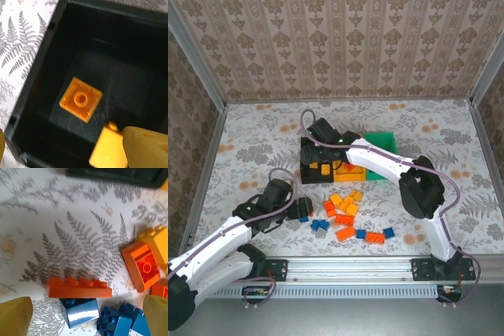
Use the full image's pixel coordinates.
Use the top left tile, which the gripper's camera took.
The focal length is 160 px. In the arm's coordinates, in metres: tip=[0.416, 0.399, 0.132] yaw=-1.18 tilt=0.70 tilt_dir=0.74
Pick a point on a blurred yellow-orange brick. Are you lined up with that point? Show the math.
Blurred yellow-orange brick: at (107, 152)
Spot straight below the gripper: (88, 121)
Offset right in the picture ≈ 0.021 m
Offset up in the picture ≈ -0.027 m
Picture right, in the arm's axes = (cos(yaw), sin(yaw)) = (cos(-1.18), sin(-1.18)) = (0.381, -0.925)
Picture up, in the arm's axes = (-sin(yaw), cos(yaw)) = (0.925, 0.381)
Move = offset right * picture right + offset up * picture up = 0.021 * (0.381, -0.925) + (-0.027) * (0.925, 0.381) = (-0.017, -0.030) m
Target = tip + move = (0.416, 0.399) + (-0.017, -0.030) = (0.399, 0.369) m
Length of the move = sqrt((-0.017)^2 + (-0.030)^2) = 0.034 m
Lined up (within 0.02 m)? 0.034 >= 0.02, so no
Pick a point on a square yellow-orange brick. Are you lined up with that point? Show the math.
Square yellow-orange brick: at (80, 99)
Spot straight below the gripper: (88, 121)
Offset right in the picture ≈ -0.001 m
Offset up in the picture ≈ 0.024 m
Picture right, in the arm's axes = (cos(yaw), sin(yaw)) = (cos(-1.18), sin(-1.18)) = (0.381, -0.925)
Picture up, in the arm's axes = (-sin(yaw), cos(yaw)) = (0.925, 0.381)
Move = offset right * picture right + offset up * picture up = -0.001 * (0.381, -0.925) + 0.024 * (0.925, 0.381) = (0.022, 0.010) m
Target = tip + move = (0.416, 0.399) + (0.022, 0.010) = (0.438, 0.409) m
Length of the move = sqrt(0.022^2 + 0.010^2) = 0.024 m
Lined up (within 0.02 m)? 0.024 >= 0.02, so no
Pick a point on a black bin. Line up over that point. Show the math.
Black bin: at (52, 56)
Spot straight below the gripper: (88, 121)
Offset right in the picture ≈ -0.023 m
Offset up in the picture ≈ 0.063 m
Picture right, in the arm's axes = (cos(yaw), sin(yaw)) = (cos(-1.18), sin(-1.18)) = (0.381, -0.925)
Picture up, in the arm's axes = (-sin(yaw), cos(yaw)) = (0.925, 0.381)
Move = offset right * picture right + offset up * picture up = -0.023 * (0.381, -0.925) + 0.063 * (0.925, 0.381) = (0.050, 0.045) m
Target = tip + move = (0.416, 0.399) + (0.050, 0.045) = (0.466, 0.444) m
Length of the move = sqrt(0.050^2 + 0.045^2) = 0.067 m
Lined up before moving (within 0.02 m)? 0.067 >= 0.02, so no
